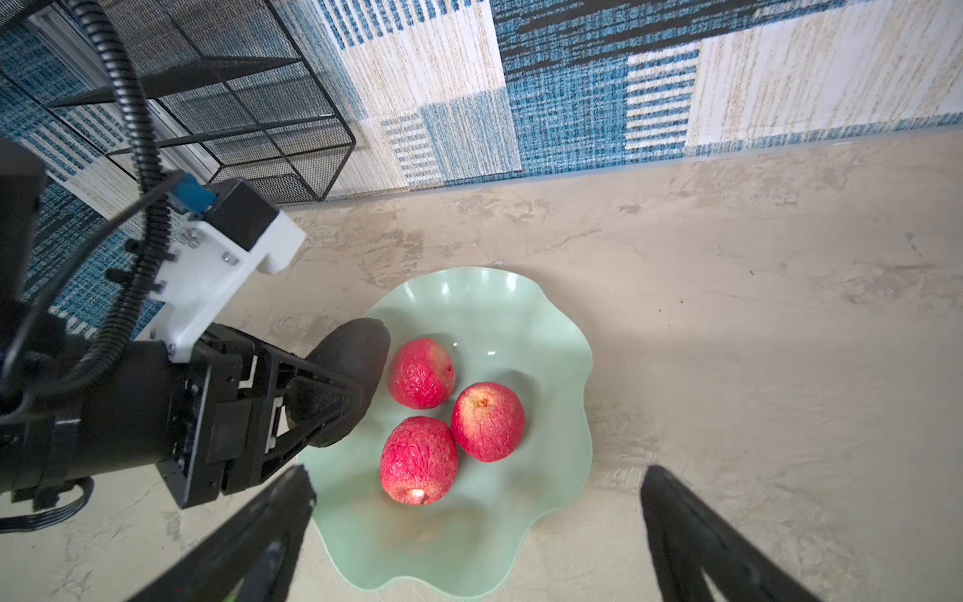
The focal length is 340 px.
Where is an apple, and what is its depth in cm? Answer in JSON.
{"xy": [419, 454], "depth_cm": 23.9}
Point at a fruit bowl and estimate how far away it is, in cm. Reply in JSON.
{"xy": [449, 544], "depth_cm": 21.2}
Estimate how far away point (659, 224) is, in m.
0.360
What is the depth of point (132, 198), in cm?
59.8
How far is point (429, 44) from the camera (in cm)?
41.8
